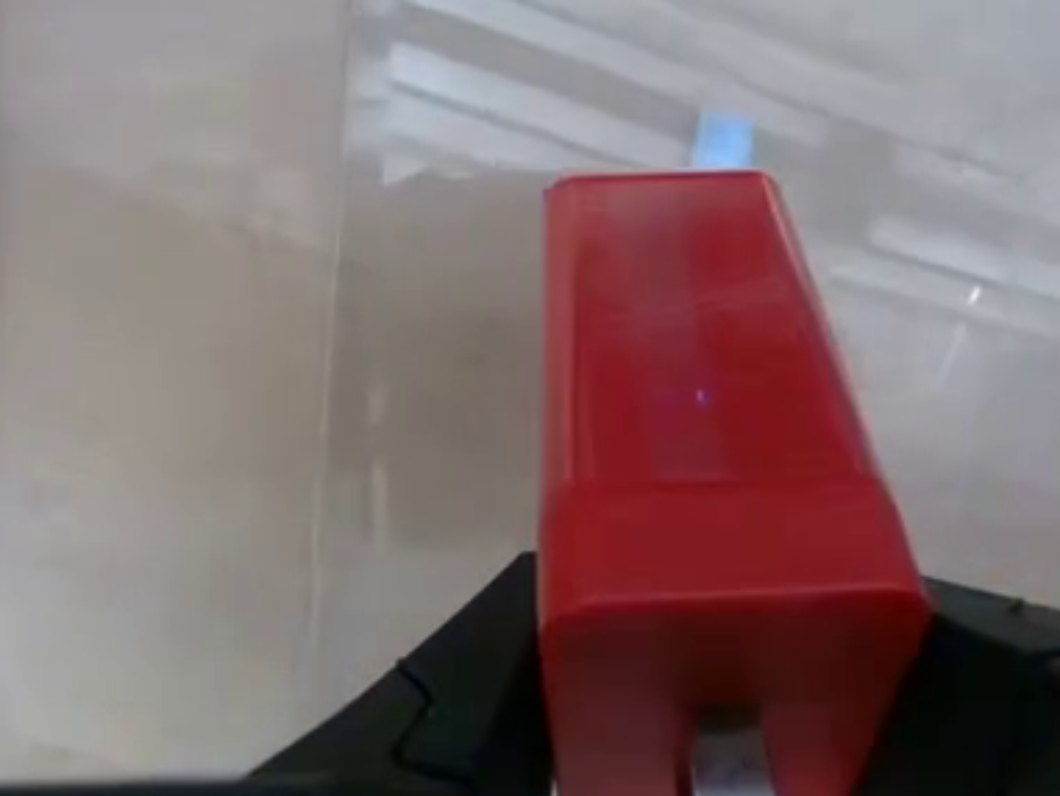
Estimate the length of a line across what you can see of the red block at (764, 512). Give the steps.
Actual size ≈ 2.8 cm
Edge pixels: (541, 512), (894, 512)
Apparent size = 894 - 541 = 353 px
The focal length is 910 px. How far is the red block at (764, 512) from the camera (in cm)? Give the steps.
Depth = focal length · actual size / apparent size = 910 · 2.8 / 353 = 7.2 cm
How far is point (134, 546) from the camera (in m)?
0.147
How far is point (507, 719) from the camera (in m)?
0.070
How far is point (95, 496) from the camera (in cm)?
14.5
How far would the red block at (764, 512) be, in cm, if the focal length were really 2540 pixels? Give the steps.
Depth = focal length · actual size / apparent size = 2540 · 2.8 / 353 = 20.1 cm
